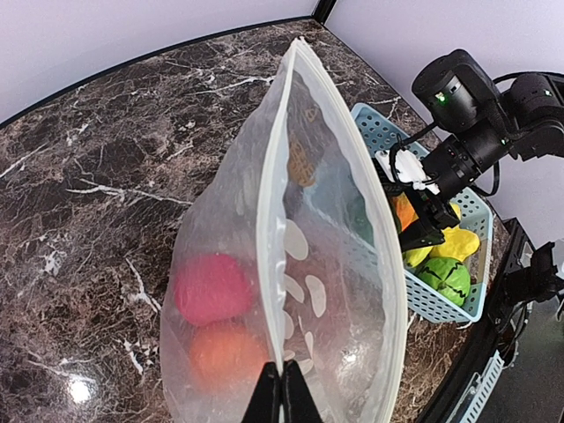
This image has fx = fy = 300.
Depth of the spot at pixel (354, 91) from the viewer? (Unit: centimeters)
55.6 centimeters.
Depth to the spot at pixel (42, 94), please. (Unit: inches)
14.2 inches.
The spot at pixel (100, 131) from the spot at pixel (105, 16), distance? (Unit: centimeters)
18.7 centimeters.
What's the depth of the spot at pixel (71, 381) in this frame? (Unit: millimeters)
239 millimeters.
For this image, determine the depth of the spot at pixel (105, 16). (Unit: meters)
0.341 meters.
